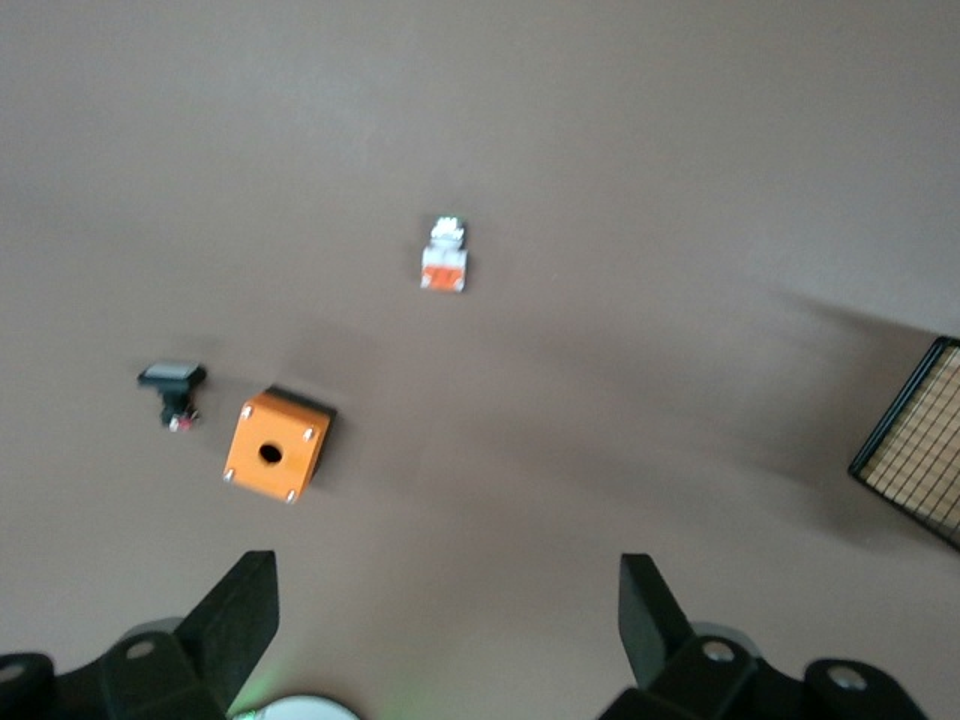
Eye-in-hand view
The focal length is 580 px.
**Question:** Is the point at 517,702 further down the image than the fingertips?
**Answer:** Yes

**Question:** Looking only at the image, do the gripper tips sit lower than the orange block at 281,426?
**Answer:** Yes

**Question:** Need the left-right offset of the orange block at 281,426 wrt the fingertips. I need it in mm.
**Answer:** left by 171

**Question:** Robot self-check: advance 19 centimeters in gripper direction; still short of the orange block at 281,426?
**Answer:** Yes

